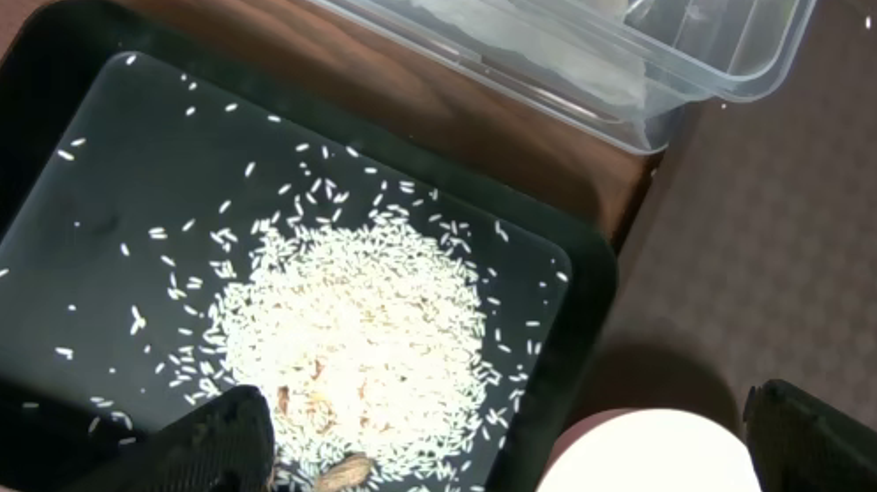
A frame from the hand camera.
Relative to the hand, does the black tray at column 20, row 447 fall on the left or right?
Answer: left
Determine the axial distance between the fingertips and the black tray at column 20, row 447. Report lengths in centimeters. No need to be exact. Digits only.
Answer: 10
